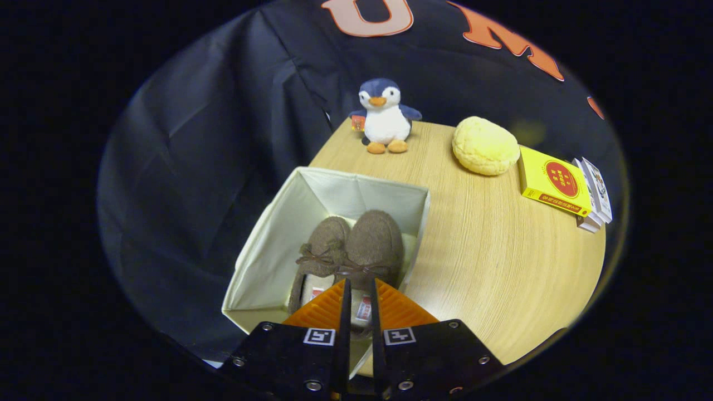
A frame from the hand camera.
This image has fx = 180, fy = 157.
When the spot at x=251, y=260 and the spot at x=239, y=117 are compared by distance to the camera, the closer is the spot at x=251, y=260.
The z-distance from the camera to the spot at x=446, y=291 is 265 millimetres.
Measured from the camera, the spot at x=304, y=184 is 258 millimetres away.
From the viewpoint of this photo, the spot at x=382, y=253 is 239 millimetres away.
